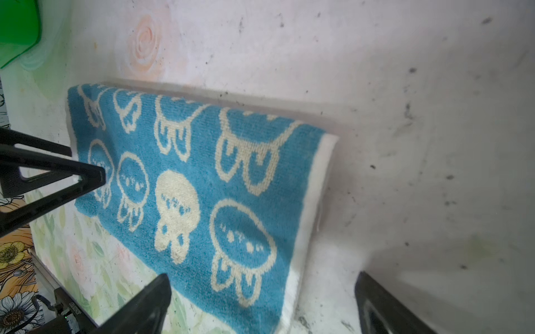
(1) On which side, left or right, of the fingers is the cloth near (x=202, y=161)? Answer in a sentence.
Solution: Measured against the claw, the cloth near (x=202, y=161) lies left.
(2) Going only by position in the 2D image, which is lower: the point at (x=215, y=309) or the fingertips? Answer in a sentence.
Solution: The point at (x=215, y=309) is lower in the 2D image.
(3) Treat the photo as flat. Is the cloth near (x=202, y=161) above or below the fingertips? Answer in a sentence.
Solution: In the photo, the cloth near (x=202, y=161) is above the fingertips.
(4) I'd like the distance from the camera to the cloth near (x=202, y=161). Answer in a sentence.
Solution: The camera sees the cloth near (x=202, y=161) at a depth of 117 mm.
